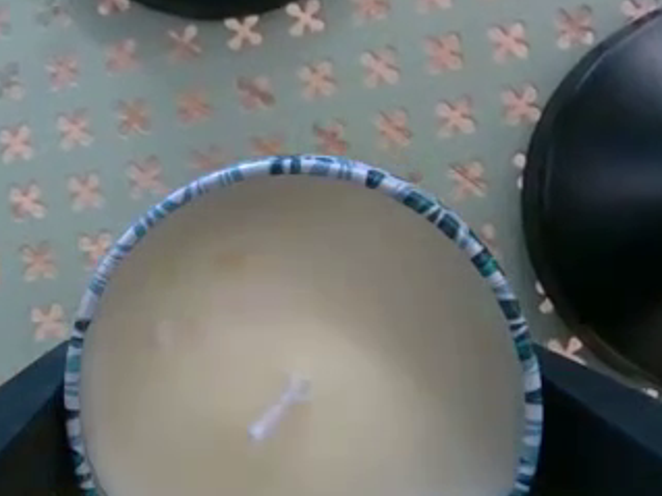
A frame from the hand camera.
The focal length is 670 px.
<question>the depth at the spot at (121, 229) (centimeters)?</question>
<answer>11.9 cm.</answer>
